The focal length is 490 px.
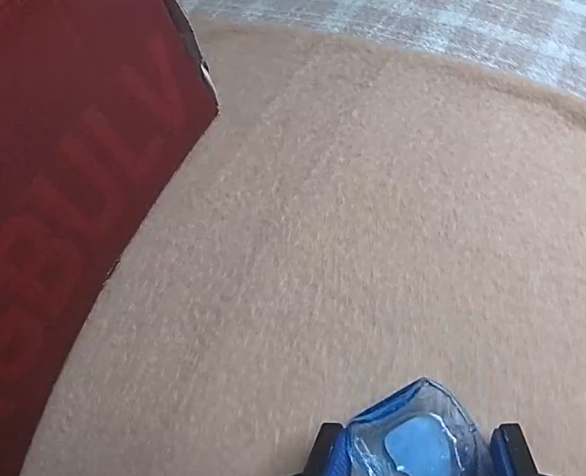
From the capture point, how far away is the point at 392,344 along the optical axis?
13.4 centimetres

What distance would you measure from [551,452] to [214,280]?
0.376 ft

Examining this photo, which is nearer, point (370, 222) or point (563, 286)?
point (563, 286)

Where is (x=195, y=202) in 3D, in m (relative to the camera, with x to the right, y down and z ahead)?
(-0.036, -0.014, 0.180)

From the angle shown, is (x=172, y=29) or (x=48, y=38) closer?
(x=48, y=38)

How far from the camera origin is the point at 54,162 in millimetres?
138

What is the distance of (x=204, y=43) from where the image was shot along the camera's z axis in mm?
232

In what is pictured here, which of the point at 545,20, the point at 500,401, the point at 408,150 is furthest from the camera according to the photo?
the point at 545,20

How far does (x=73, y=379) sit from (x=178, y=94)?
0.349 feet

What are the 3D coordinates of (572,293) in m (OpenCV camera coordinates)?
(0.080, 0.015, 0.126)

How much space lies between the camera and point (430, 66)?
182mm

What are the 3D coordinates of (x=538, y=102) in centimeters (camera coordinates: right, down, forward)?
(8.6, -5.3, 16.1)

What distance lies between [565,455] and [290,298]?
0.301ft

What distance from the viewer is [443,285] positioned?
13.8cm

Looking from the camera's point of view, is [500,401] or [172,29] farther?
[172,29]

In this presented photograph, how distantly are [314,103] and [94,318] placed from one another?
0.113m

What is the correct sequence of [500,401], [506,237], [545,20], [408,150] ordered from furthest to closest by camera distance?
[545,20] > [408,150] > [506,237] > [500,401]

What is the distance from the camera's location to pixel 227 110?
0.656 ft

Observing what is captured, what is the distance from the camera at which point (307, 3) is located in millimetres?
230

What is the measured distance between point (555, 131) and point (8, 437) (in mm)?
220

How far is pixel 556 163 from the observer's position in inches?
5.83

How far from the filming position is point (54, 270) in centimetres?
15.0

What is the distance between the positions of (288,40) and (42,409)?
18.0 centimetres
